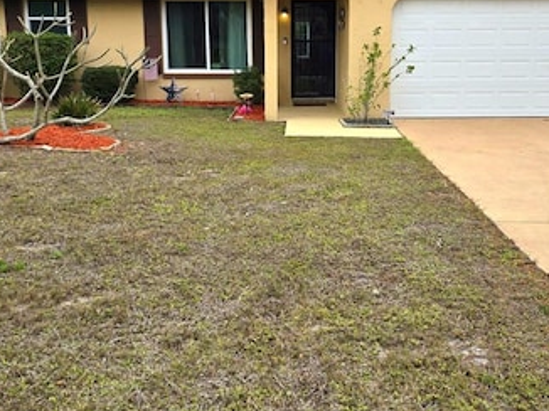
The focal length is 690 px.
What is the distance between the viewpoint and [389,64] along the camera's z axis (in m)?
12.5

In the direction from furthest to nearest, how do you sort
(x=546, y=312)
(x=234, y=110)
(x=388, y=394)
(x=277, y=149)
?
(x=234, y=110) → (x=277, y=149) → (x=546, y=312) → (x=388, y=394)

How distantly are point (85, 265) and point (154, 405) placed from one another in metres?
1.99

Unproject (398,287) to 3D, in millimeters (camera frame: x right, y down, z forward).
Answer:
(776, 508, 4350)

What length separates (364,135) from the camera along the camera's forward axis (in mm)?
10858

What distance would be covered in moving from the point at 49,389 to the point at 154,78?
13280 mm

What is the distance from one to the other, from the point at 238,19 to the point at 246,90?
225cm

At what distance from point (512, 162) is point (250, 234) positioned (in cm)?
445

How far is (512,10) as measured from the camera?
1240 cm

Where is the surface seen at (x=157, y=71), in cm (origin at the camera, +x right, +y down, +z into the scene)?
(-267, -307, 1584)

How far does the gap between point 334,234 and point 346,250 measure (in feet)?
1.26

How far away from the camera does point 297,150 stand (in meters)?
9.36

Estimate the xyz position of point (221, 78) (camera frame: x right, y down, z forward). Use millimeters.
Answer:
(-1217, -2937, 15925)

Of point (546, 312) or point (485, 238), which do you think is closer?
point (546, 312)

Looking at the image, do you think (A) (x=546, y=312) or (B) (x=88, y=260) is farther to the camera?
(B) (x=88, y=260)

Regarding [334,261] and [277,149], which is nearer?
[334,261]

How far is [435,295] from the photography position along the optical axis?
4.21 meters

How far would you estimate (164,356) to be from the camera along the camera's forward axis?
3481 millimetres

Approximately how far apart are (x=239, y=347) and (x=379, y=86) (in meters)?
9.62

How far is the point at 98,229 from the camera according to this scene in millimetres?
5619

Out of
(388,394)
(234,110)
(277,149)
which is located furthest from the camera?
(234,110)

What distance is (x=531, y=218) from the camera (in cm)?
602

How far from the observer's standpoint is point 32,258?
495 centimetres
